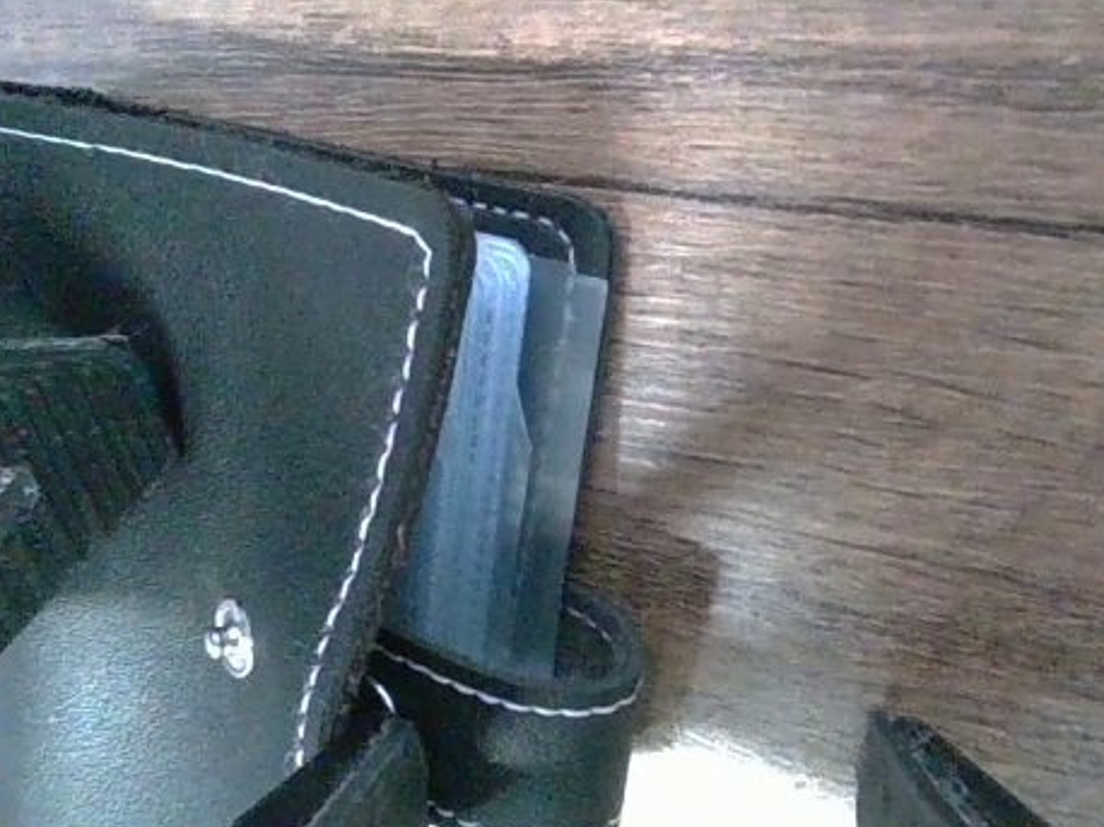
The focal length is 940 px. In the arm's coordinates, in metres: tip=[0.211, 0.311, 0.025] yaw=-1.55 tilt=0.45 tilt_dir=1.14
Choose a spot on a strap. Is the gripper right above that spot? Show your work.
Strap: pixel (526, 753)
Spot straight below the gripper: (645, 768)
Gap right in the image ≈ -0.010 m
Gap up in the image ≈ 0.004 m
Image right, in the arm's axes = (cos(yaw), sin(yaw)) = (cos(-1.55), sin(-1.55)) = (0.021, -1.000)
Image up, in the arm's axes = (-sin(yaw), cos(yaw)) = (1.000, 0.021)
Move = gap right × image right + gap up × image up = -0.010 × (0.021, -1.000) + 0.004 × (1.000, 0.021) = (0.004, 0.010) m
Target = tip + move = (0.211, 0.311) + (0.004, 0.010) = (0.215, 0.321) m
Distance to move = √(0.004² + 0.010²) = 0.011 m
Lined up (within 0.02 m)? 0.011 < 0.02, so yes
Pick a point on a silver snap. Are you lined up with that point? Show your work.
Silver snap: pixel (227, 640)
Spot straight below the gripper: (645, 768)
Gap right in the image ≈ -0.042 m
Gap up in the image ≈ 0.013 m
Image right, in the arm's axes = (cos(yaw), sin(yaw)) = (cos(-1.55), sin(-1.55)) = (0.021, -1.000)
Image up, in the arm's axes = (-sin(yaw), cos(yaw)) = (1.000, 0.021)
Move = gap right × image right + gap up × image up = -0.042 × (0.021, -1.000) + 0.013 × (1.000, 0.021) = (0.012, 0.042) m
Target = tip + move = (0.211, 0.311) + (0.012, 0.042) = (0.223, 0.353) m
Distance to move = √(0.012² + 0.042²) = 0.044 m
Lined up (within 0.02 m)? 0.044 ≥ 0.02, so no
